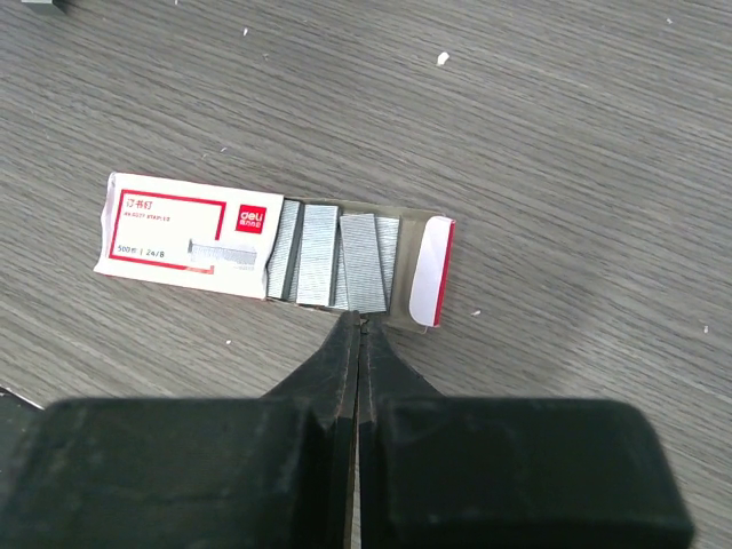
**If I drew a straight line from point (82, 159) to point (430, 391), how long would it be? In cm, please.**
approx 17.6 cm

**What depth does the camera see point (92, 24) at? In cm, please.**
Point (92, 24) sits about 18.9 cm away.

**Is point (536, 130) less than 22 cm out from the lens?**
yes

